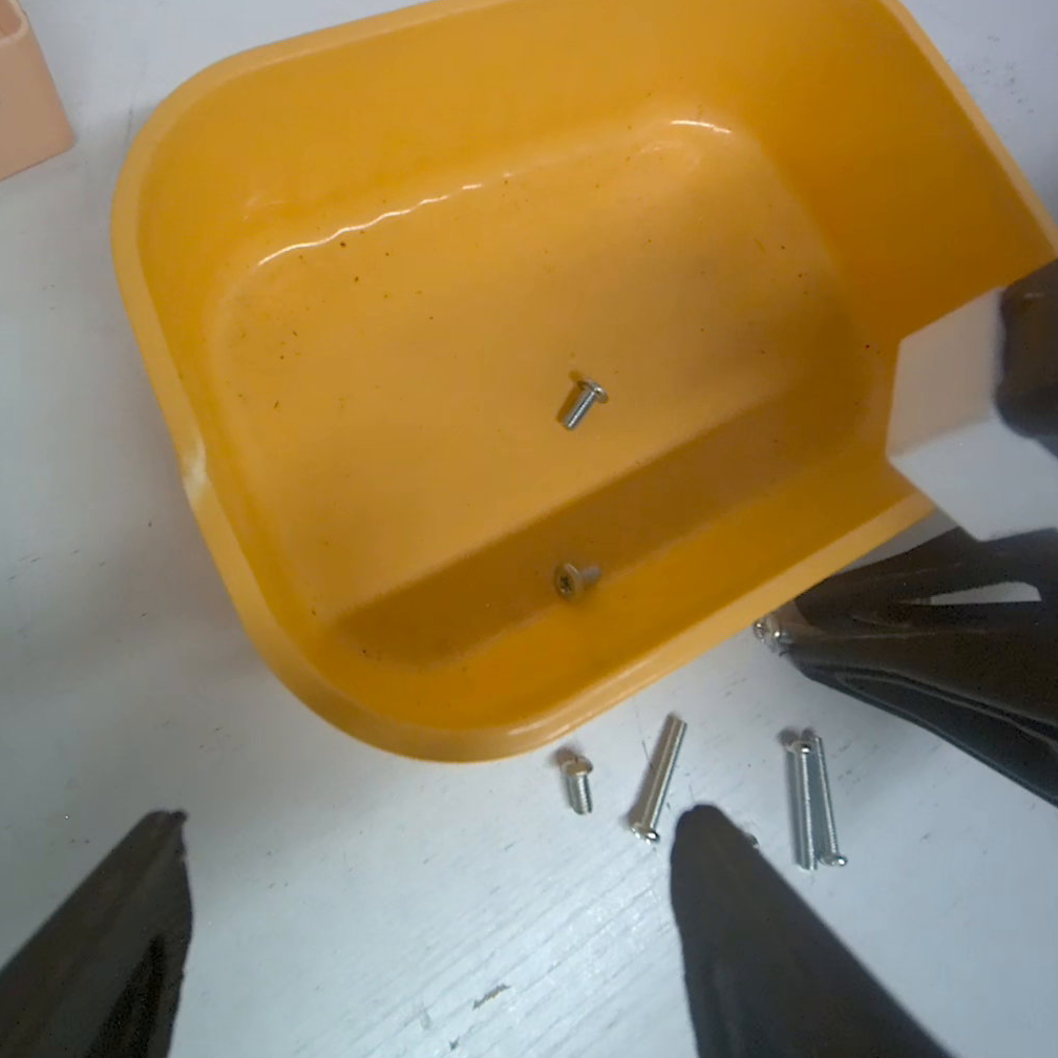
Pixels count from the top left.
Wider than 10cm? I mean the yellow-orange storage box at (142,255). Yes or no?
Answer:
Yes.
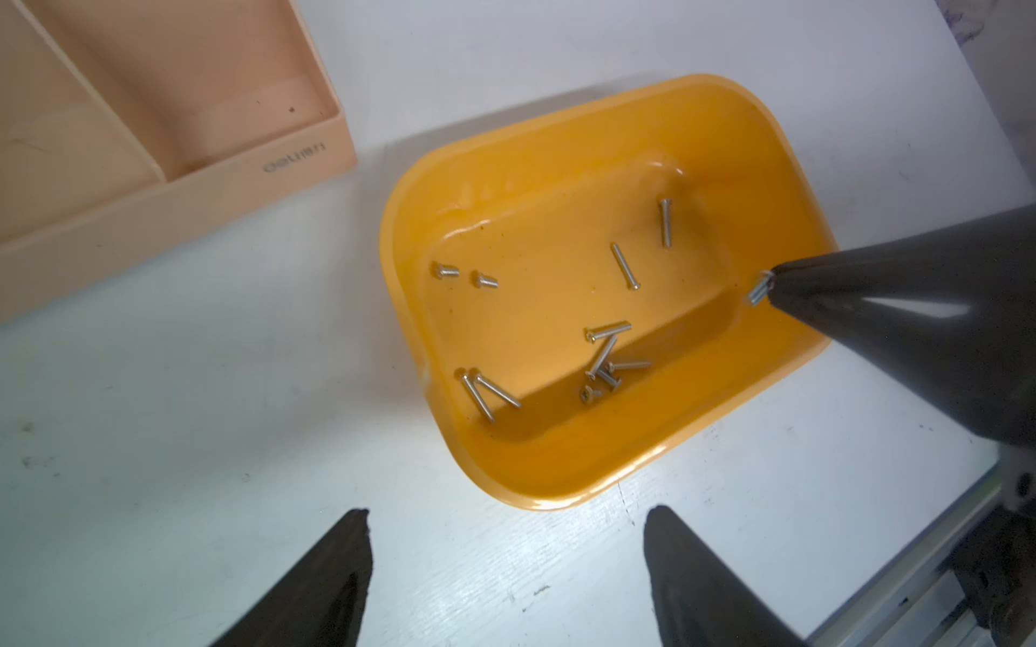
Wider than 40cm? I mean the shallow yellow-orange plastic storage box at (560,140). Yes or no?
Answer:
No.
